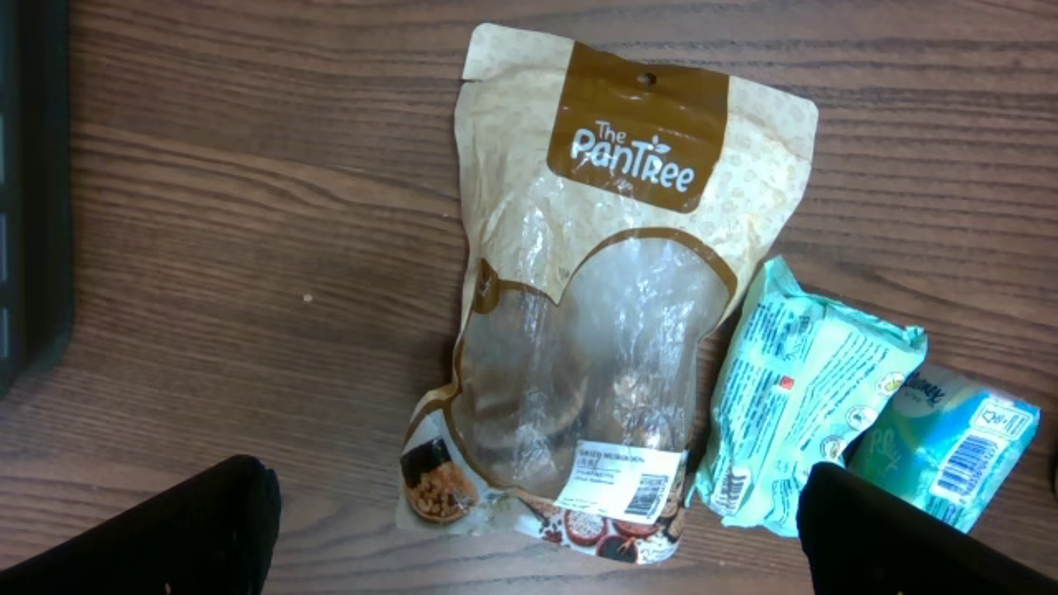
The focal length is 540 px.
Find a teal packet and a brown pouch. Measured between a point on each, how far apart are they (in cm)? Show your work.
Teal packet: pixel (820, 361), depth ~ 22.5 cm
Brown pouch: pixel (637, 162), depth ~ 21.6 cm
Gap in the image plane ~ 11.3 cm
Depth gap = 22.5 - 21.6 = 0.9 cm
Straight-line distance = sqrt(gap in the image plane**2 + depth gap**2) = sqrt(11.3**2 + 0.9**2) = 11.3 cm
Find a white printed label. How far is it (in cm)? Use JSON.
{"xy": [622, 476], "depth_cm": 22.9}
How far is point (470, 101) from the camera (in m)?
0.223
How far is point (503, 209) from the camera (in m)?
0.213
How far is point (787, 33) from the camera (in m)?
0.234
